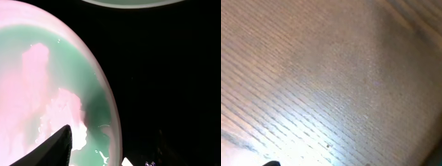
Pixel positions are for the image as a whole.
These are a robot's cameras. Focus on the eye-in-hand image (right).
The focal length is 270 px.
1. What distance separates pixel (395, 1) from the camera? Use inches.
10.3 in
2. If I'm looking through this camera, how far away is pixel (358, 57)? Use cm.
26.9 cm
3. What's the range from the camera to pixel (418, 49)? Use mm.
261 mm
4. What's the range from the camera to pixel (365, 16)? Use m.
0.267 m
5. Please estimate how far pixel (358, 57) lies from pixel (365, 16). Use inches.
1.6 in
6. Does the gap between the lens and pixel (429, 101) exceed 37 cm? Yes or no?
No
